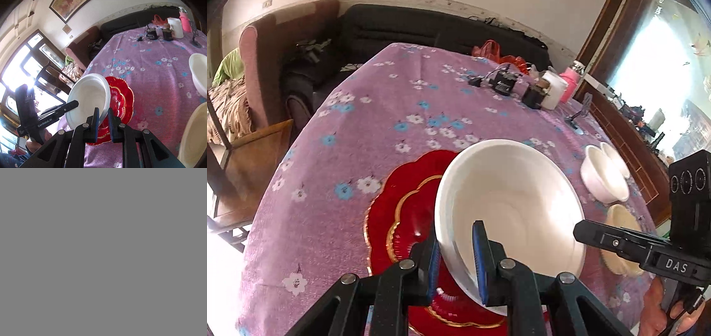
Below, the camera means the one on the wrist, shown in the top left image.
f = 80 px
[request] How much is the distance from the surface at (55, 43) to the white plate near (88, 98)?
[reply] Roughly 135.7 inches.
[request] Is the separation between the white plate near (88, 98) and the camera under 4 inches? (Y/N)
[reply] N.
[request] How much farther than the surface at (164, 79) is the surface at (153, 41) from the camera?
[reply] Roughly 4.4 inches.
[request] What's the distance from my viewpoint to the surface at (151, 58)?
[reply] Roughly 9.7 inches.
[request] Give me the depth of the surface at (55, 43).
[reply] Roughly 94.9 inches.
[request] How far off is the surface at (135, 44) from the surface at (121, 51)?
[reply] Roughly 3.7 inches.
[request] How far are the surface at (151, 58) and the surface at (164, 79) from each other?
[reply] Roughly 4.5 inches.
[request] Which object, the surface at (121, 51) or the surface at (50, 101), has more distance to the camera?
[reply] The surface at (50, 101).
